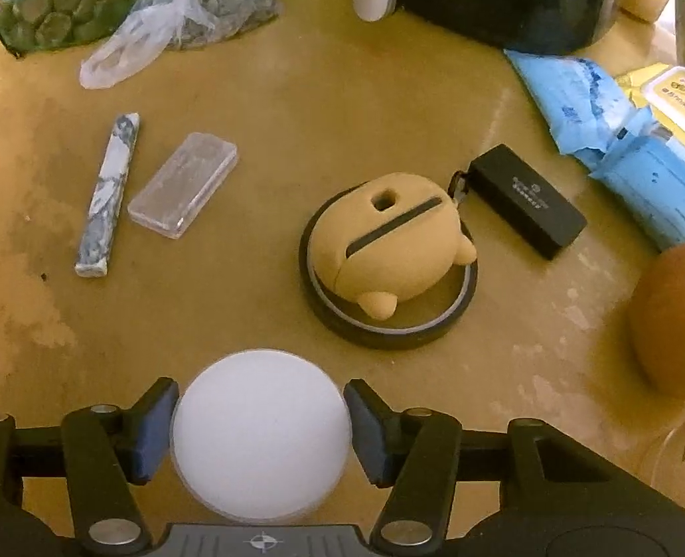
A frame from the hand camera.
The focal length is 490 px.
Prompt: Where in the image do you see a blue pack, and how far from the camera (in cm)?
Response: column 666, row 168, 24.9 centimeters

Prompt: farther from camera: pixel column 351, row 439 or pixel column 573, row 397?
Response: pixel column 573, row 397

Prompt: Tell me which of pixel column 577, row 144 and pixel column 414, row 379 sits nearer to the lens.
Response: pixel column 414, row 379

Prompt: Locate the marbled bar and estimate the distance from the camera (cm).
Response: column 109, row 195, 25.0 centimeters

Prompt: Please determine whether the round white lid is closer to the camera than pixel column 288, row 100. Answer yes or no.
Response: yes

